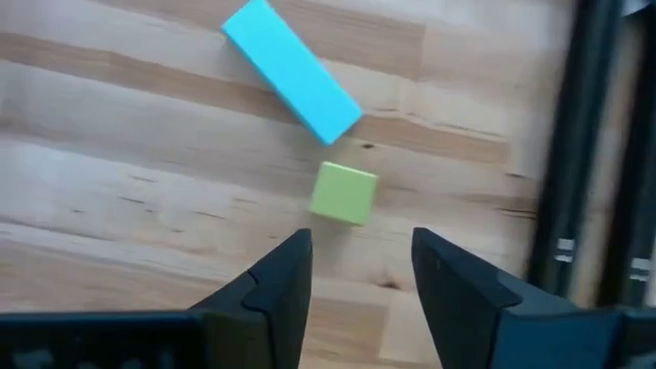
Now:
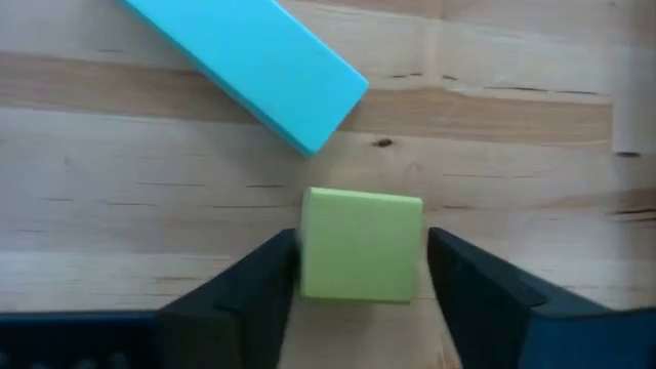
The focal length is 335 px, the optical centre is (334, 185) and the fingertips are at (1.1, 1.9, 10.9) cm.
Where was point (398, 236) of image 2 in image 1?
[362, 191]
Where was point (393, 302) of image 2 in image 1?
[355, 223]
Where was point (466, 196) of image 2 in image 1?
[413, 183]
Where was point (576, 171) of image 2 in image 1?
[480, 180]
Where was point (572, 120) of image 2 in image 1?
[482, 149]
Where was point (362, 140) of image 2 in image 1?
[356, 143]
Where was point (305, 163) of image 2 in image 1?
[323, 150]
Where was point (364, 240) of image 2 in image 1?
[345, 190]
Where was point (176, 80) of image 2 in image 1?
[262, 96]
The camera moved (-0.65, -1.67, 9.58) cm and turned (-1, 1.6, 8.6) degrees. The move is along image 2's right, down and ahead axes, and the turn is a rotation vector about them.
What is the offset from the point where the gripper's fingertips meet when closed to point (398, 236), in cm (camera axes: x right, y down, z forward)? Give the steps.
In image 1: (362, 191)
Lens distortion: small
Corrected for the turn = (362, 191) rotated by (1, -1.6, -8.6) degrees = (353, 182)
Disparity in y = 182 - 236 = -54 px
Pixels from centre = 182 - 185 = -3 px
Depth = (focal length × move down - pixels from centre × move ahead) / disparity = (335 × (-1.67) - (-3) × 9.58) / (-54) = (-559.45 - (-28.74)) / (-54) = -530.71 / (-54) = 9.8 cm
Right of the camera = (x - centre x) × depth / focal length = (398 - 334) × 9.8 / 335 = 1.9 cm
Down from the camera = (y - centre y) × depth / focal length = (236 - 185) × 9.8 / 335 = 1.5 cm
From the fingertips = (right, down, depth) - fingertips = (1.9, 1.5, 9.8) - (1.1, 1.9, 10.9) = (0.8, -0.4, -1.1) cm
Would the fingertips close on that exact spot? yes
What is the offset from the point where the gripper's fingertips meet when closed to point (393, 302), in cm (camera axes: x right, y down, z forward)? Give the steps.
In image 1: (355, 223)
Lens distortion: small
Corrected for the turn = (355, 223) rotated by (1, -1.6, -8.6) degrees = (351, 214)
Disparity in y = 214 - 302 = -88 px
Pixels from centre = 214 - 185 = 29 px
Depth = (focal length × move down - pixels from centre × move ahead) / disparity = (335 × (-1.67) - 29 × 9.58) / (-88) = (-559.45 - 277.82) / (-88) = -837.27 / (-88) = 9.5 cm
Right of the camera = (x - centre x) × depth / focal length = (393 - 334) × 9.5 / 335 = 1.7 cm
Down from the camera = (y - centre y) × depth / focal length = (302 - 185) × 9.5 / 335 = 3.3 cm
From the fingertips = (right, down, depth) - fingertips = (1.7, 3.3, 9.5) - (1.1, 1.9, 10.9) = (0.6, 1.4, -1.4) cm
Would the fingertips close on that exact spot? yes
